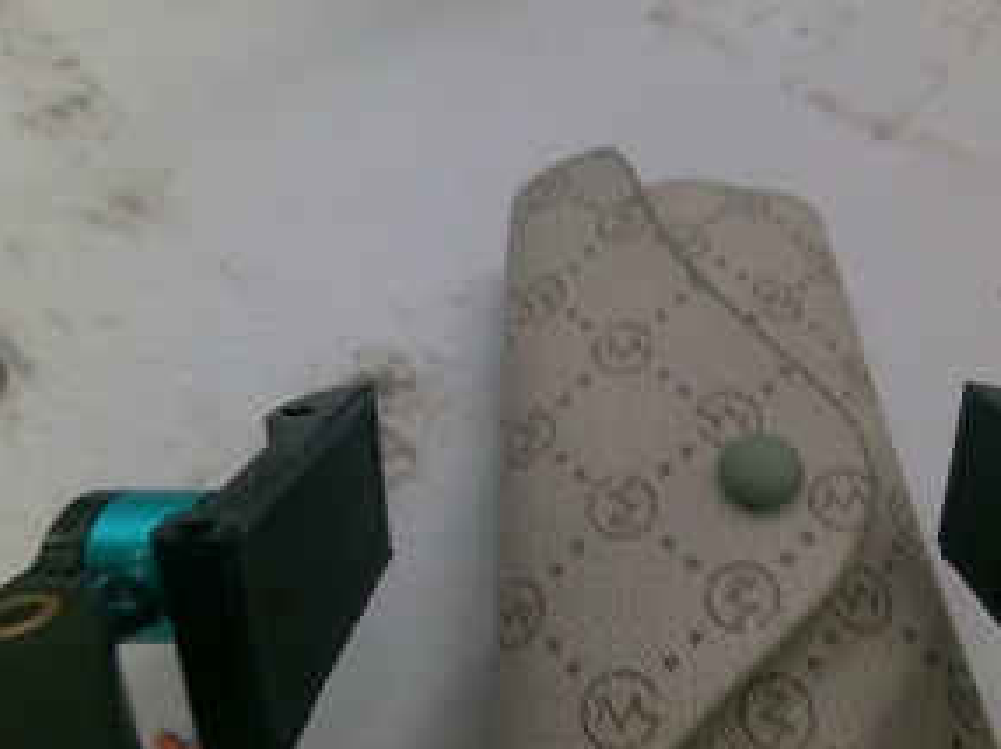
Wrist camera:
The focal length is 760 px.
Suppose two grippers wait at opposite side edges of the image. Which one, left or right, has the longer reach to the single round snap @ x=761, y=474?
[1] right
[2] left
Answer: 2
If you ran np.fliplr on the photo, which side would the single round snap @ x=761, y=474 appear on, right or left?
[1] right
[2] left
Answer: 2
